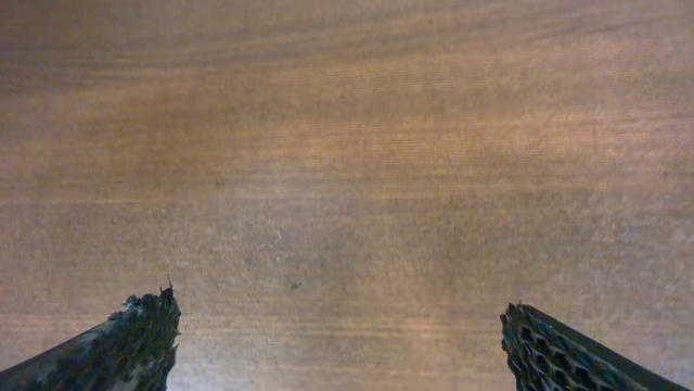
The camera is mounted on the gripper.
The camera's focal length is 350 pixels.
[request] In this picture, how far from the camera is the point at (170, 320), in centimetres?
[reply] About 9.3 centimetres
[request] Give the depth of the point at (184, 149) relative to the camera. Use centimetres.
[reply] About 23.3 centimetres
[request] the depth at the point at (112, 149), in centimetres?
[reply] About 24.6 centimetres
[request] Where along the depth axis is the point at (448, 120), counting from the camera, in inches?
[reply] About 8.0 inches
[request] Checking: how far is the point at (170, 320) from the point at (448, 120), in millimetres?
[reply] About 171 millimetres
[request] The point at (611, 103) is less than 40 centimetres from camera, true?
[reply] Yes
